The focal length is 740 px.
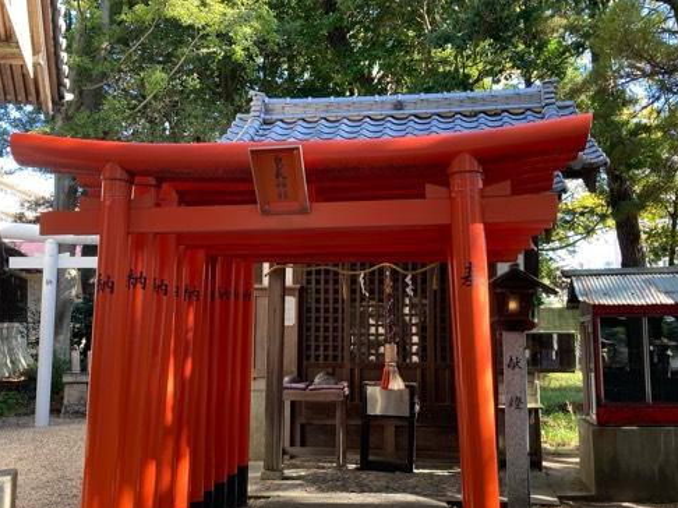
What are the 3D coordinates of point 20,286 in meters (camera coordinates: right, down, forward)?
(-8.70, 0.90, 20.04)

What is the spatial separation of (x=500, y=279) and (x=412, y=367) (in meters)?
3.20

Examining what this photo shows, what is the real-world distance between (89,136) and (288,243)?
12.1 m

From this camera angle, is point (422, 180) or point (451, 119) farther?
point (451, 119)

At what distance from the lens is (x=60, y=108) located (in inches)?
650

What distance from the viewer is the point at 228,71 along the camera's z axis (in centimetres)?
1890

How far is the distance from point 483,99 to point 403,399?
3.97m

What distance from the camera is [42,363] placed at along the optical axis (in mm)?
12291

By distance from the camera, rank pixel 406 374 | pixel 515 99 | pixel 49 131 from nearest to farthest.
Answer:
pixel 515 99
pixel 406 374
pixel 49 131

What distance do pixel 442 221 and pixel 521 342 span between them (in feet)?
13.3

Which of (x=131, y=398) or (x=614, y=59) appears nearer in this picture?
(x=131, y=398)

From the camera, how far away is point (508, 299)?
7918mm

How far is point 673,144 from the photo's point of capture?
1114cm

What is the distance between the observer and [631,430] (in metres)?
8.68

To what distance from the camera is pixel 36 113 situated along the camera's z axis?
18.6 meters

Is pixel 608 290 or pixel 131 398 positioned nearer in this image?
pixel 131 398

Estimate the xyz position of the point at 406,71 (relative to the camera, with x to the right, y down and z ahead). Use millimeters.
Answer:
(1666, -4485, 18460)

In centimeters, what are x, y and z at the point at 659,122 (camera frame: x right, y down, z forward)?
(491, -202, 1153)

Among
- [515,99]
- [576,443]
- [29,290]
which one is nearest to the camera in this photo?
[515,99]

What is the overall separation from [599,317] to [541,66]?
8.53 meters

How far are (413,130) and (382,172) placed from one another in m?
2.68

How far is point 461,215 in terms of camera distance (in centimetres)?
438

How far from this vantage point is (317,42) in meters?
19.1
